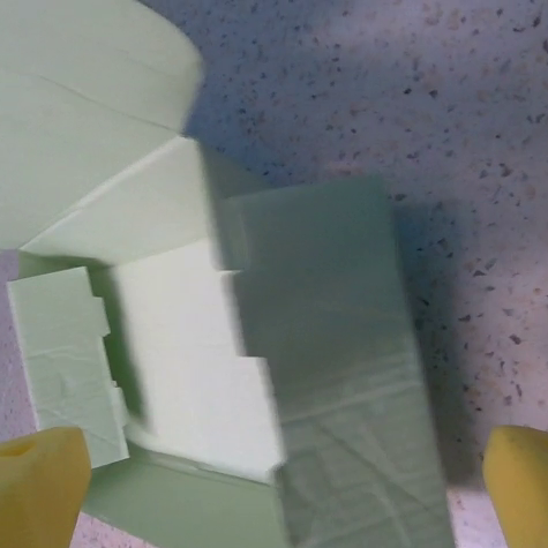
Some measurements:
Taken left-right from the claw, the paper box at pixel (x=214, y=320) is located 1.1 inches to the left.
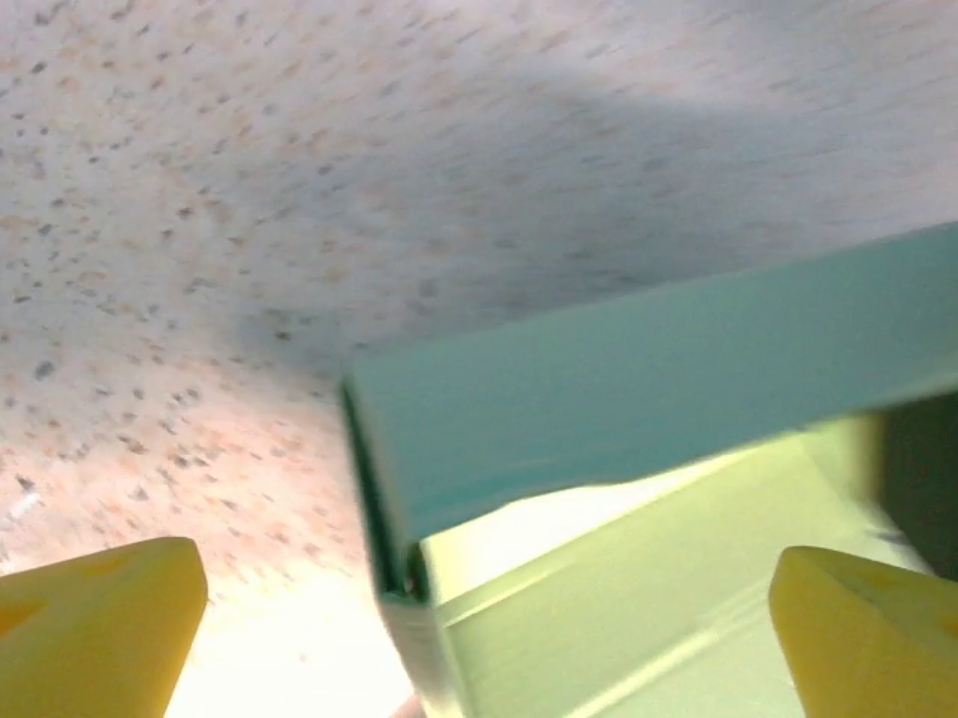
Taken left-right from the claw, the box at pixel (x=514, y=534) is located 0.3 inches to the right.
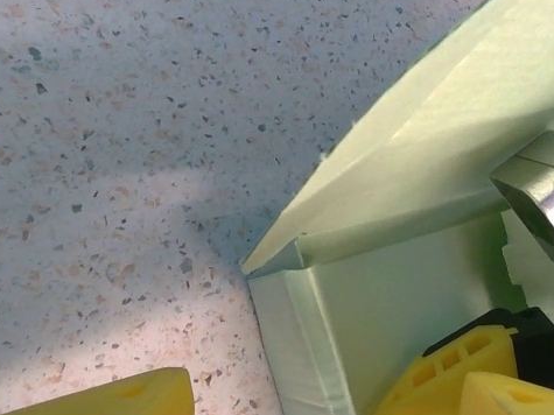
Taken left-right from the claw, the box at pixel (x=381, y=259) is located 0.9 inches to the right.
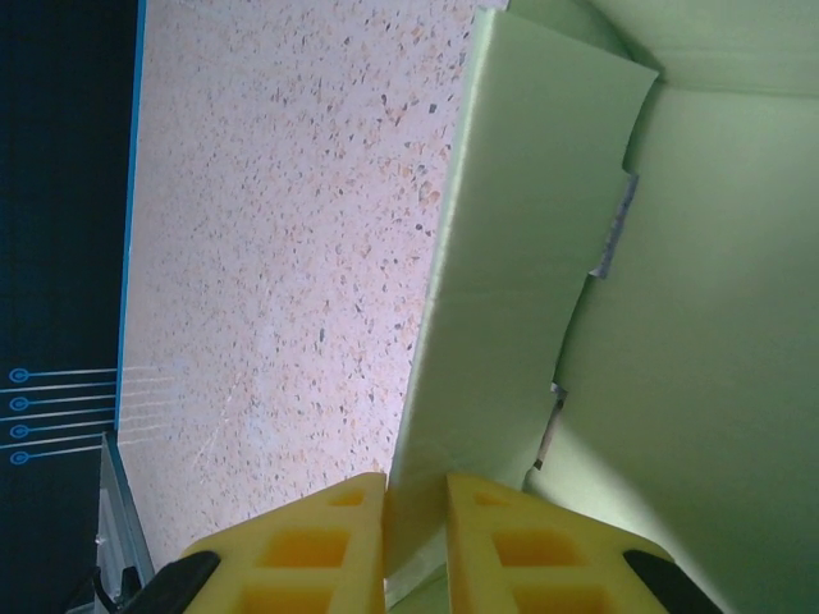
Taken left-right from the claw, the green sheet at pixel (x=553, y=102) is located 0.8 inches to the right.
